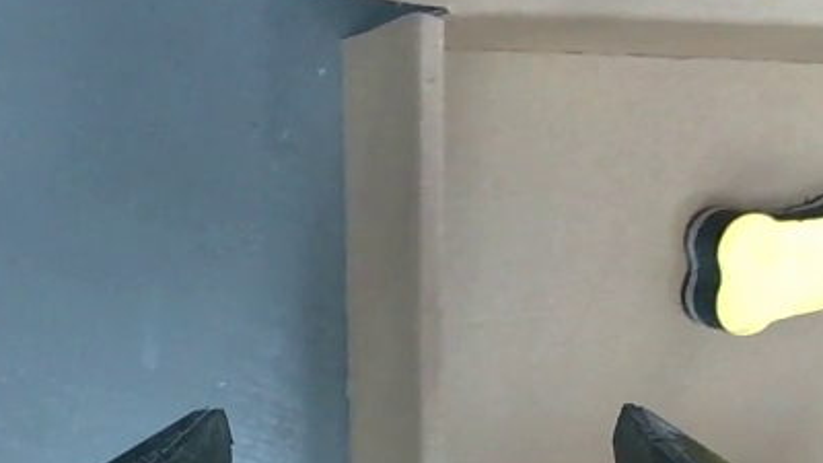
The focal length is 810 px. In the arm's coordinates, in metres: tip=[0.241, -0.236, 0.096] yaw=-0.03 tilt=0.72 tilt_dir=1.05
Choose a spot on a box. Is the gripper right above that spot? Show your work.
Box: pixel (686, 19)
Going straight down, the gripper lands at: (304, 319)
Error right in the image ≈ 0.069 m
Error up in the image ≈ 0.075 m
Image right, in the arm's axes = (cos(yaw), sin(yaw)) = (cos(-0.03), sin(-0.03)) = (1.000, -0.030)
Image up, in the arm's axes = (-sin(yaw), cos(yaw)) = (0.030, 1.000)
Move = error right × image right + error up × image up = 0.069 × (1.000, -0.030) + 0.075 × (0.030, 1.000) = (0.071, 0.073) m
New position = tip + move = (0.241, -0.236) + (0.071, 0.073) = (0.312, -0.163) m
Distance to move = √(0.071² + 0.073²) = 0.102 m
Lined up (within 0.02 m)? 0.102 ≥ 0.02, so no
